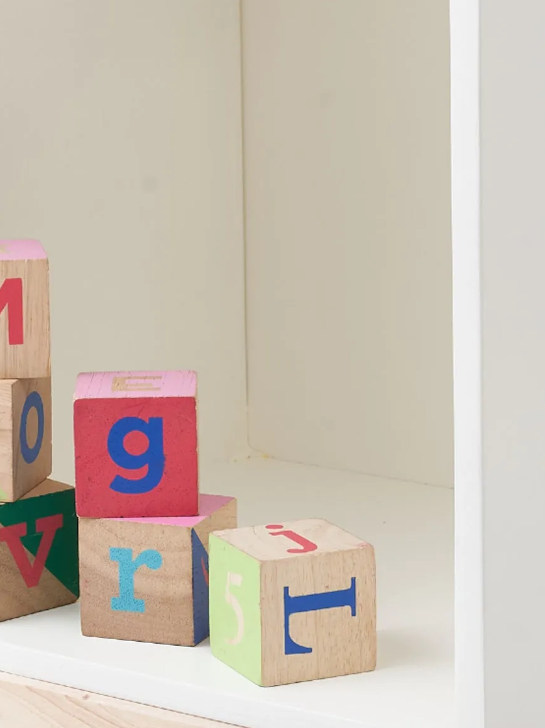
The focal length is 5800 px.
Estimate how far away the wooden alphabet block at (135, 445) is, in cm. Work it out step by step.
Edges: (135, 372), (135, 518)
Actual size ≈ 6.1 cm
Size in pixels = 518 - 372 = 146 px
Depth = focal length × actual size / size in pixels = 5800 × 6.1 / 146 = 242.3 cm
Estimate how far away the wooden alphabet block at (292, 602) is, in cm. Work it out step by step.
Edges: (209, 602), (376, 602)
Actual size ≈ 6.8 cm
Size in pixels = 376 - 209 = 167 px
Depth = focal length × actual size / size in pixels = 5800 × 6.8 / 167 = 236.2 cm
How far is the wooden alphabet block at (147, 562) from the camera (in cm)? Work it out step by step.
Edges: (78, 523), (236, 523)
Actual size ≈ 6.6 cm
Size in pixels = 236 - 78 = 158 px
Depth = focal length × actual size / size in pixels = 5800 × 6.6 / 158 = 242.3 cm
